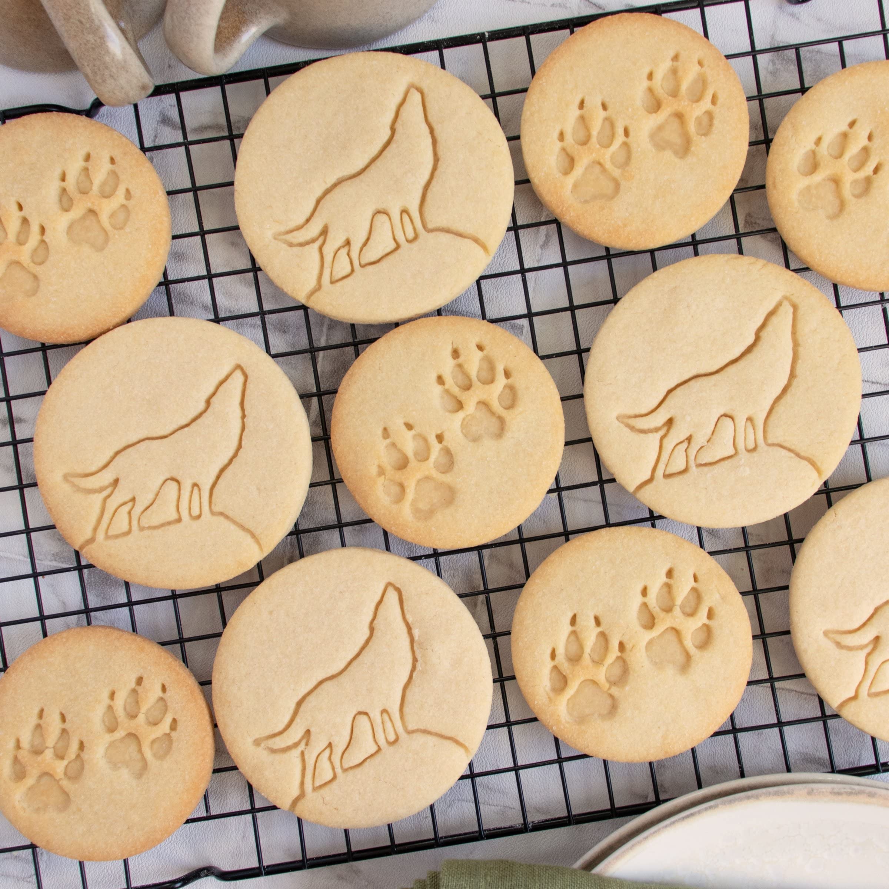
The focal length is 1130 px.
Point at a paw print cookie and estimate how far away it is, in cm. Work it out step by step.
Location: (630, 643)
Edges: (516, 605), (744, 685)
Apparent span = √((744 − 516)² + (685 − 605)²) = 242 px
Physical span ≈ 6.9 cm
Distance = focal length × physical span ÷ apparent span = 1130 × 6.9 ÷ 242 = 32.2 cm
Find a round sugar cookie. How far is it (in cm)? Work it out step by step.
Location: (352, 686)
Edges: (229, 750), (475, 622)
Apparent span = √((475 − 229)² + (750 − 622)²) = 277 px
Physical span ≈ 7.9 cm
Distance = focal length × physical span ÷ apparent span = 1130 × 7.9 ÷ 277 = 32.2 cm
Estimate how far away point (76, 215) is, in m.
0.33
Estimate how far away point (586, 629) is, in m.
0.32
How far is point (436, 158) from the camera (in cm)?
32.6
